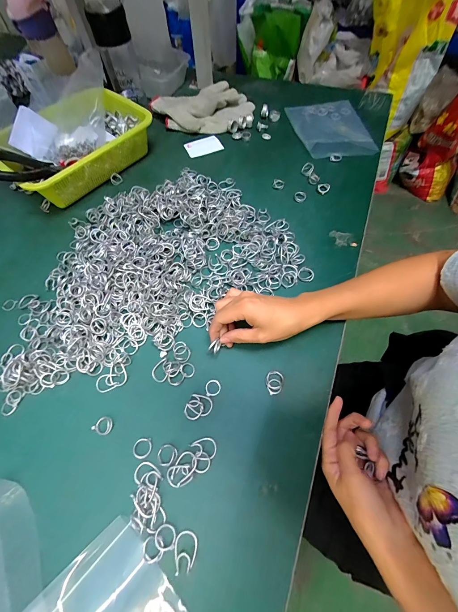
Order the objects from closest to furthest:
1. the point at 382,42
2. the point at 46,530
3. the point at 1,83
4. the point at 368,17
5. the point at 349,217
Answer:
the point at 46,530, the point at 349,217, the point at 1,83, the point at 382,42, the point at 368,17

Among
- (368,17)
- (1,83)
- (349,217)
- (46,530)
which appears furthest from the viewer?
(368,17)

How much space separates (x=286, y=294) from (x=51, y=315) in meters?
0.345

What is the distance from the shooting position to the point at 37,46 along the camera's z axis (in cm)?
55.8

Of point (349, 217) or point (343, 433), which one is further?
point (349, 217)

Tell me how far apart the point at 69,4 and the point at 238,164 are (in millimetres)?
626

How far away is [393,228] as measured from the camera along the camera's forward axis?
1.441 m

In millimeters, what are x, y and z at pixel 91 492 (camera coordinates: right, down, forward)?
(-151, 204, 288)

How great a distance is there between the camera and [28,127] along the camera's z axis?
1.616 ft

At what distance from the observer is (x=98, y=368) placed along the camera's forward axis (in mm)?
345

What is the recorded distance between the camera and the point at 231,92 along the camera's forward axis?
62.8 centimetres

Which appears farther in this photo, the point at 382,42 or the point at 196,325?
the point at 382,42

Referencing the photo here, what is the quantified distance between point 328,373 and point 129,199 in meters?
0.429

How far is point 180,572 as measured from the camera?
25.4cm

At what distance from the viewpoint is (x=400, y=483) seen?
264 mm

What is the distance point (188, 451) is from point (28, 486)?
0.180 m

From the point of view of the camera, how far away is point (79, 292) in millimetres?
384

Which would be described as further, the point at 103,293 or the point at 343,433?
the point at 103,293

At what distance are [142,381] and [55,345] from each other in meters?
0.137

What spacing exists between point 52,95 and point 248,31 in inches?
56.17

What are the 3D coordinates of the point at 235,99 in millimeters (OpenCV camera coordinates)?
(14, -487, 620)

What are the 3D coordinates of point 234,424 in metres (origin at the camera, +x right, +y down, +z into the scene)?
(0.006, 0.142, 0.315)

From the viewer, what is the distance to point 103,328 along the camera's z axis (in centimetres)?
36.4
